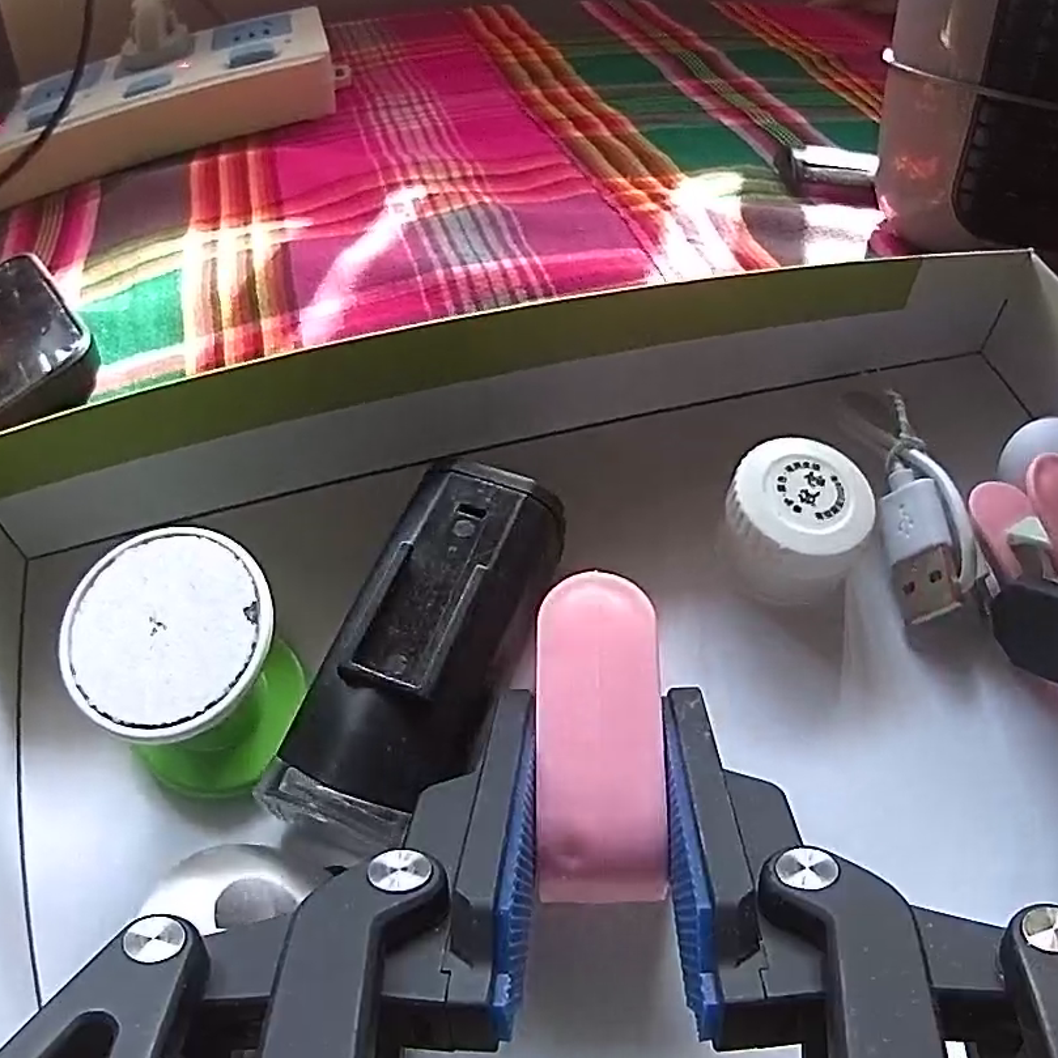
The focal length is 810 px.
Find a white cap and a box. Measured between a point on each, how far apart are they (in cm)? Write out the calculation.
White cap: at (802, 509), depth ≈ 13.7 cm
Box: at (925, 763), depth ≈ 13.0 cm
Offset in the image plane ≈ 5.0 cm
Depth offset = 13.7 - 13.0 = 0.7 cm
Distance = √(offset in the image plane² + depth offset²) = √(5.0² + 0.7²) = 5.0 cm
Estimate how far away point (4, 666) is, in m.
0.118
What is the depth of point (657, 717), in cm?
10.9
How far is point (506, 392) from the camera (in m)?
0.152
